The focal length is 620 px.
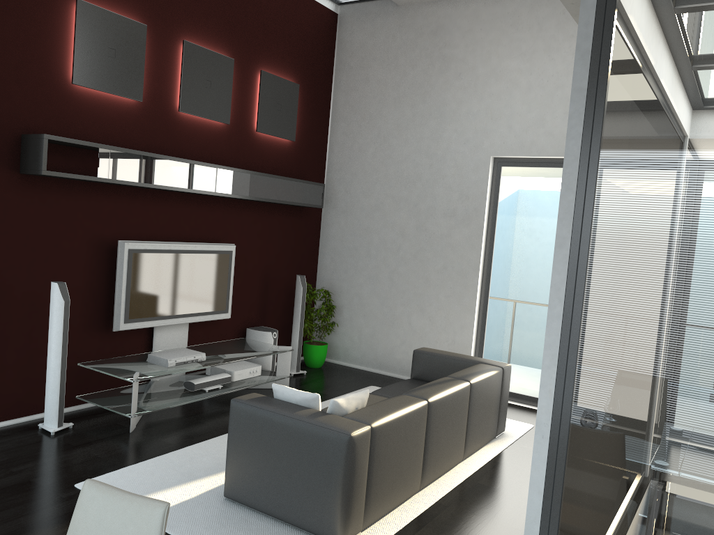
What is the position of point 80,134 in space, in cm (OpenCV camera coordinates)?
(-231, -111, 516)

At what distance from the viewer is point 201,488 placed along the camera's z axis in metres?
4.03

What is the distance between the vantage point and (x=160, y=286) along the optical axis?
5.79 metres

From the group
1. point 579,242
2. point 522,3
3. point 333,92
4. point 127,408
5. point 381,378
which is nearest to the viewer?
point 579,242

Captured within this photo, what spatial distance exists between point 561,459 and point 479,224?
5.11 metres

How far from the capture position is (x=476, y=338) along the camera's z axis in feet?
23.4

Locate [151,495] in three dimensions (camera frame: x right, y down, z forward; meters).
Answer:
(-1.28, 1.43, 3.87)

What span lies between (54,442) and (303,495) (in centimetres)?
224

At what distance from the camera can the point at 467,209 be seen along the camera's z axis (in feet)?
23.1

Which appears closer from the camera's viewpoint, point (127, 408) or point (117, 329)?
point (127, 408)

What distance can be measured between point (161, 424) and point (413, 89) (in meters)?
4.71

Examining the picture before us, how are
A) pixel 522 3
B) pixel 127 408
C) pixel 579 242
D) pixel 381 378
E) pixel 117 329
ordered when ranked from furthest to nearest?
pixel 381 378, pixel 522 3, pixel 117 329, pixel 127 408, pixel 579 242

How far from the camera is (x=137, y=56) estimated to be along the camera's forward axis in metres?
5.47

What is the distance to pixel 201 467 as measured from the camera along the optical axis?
4.37m

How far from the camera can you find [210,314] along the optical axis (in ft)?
20.9

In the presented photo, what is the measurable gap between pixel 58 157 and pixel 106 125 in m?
0.54

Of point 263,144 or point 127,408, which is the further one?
point 263,144

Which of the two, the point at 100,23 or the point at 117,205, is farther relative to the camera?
the point at 117,205

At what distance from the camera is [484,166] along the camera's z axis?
273 inches

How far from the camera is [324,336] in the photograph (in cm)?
761

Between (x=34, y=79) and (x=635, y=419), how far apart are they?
482 centimetres

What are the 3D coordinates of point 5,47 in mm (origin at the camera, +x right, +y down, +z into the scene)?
(-2606, -1630, 4580)

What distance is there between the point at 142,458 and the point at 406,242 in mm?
4074
